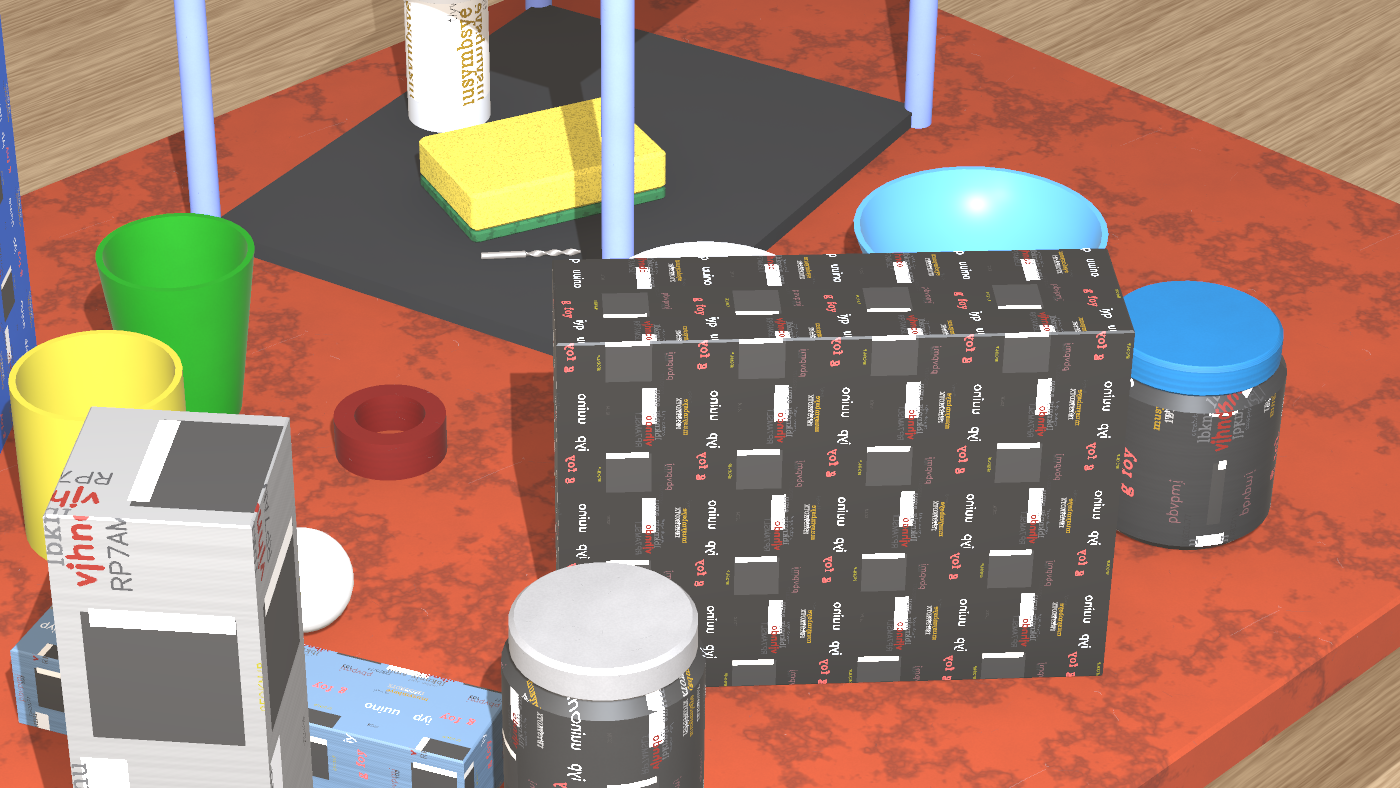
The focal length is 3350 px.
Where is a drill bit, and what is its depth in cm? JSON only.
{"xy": [525, 253], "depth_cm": 164.4}
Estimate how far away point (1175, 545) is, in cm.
144.8
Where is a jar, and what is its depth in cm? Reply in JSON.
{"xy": [603, 682], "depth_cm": 119.9}
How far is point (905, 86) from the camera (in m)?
1.779
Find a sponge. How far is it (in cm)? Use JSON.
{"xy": [530, 170], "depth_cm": 166.4}
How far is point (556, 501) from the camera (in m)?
1.356
